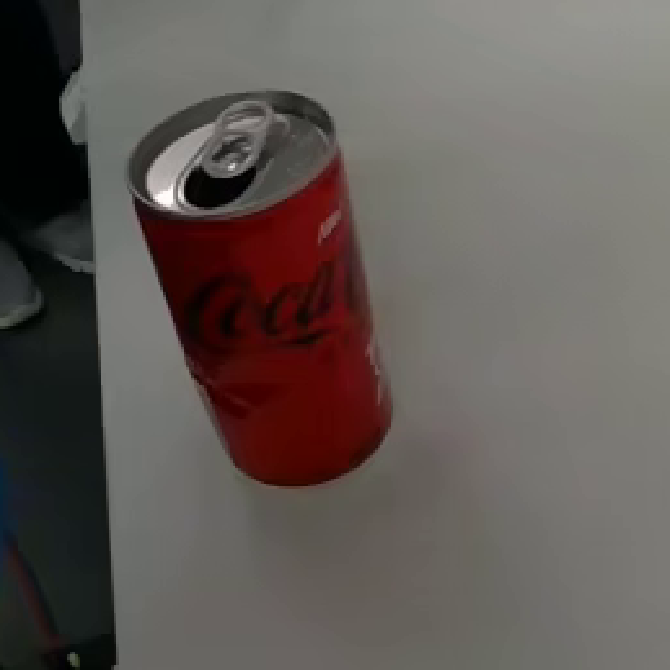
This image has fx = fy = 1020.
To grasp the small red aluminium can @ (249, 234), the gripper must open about 4.9 centimetres.
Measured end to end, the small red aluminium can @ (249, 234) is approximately 10.8 centimetres.
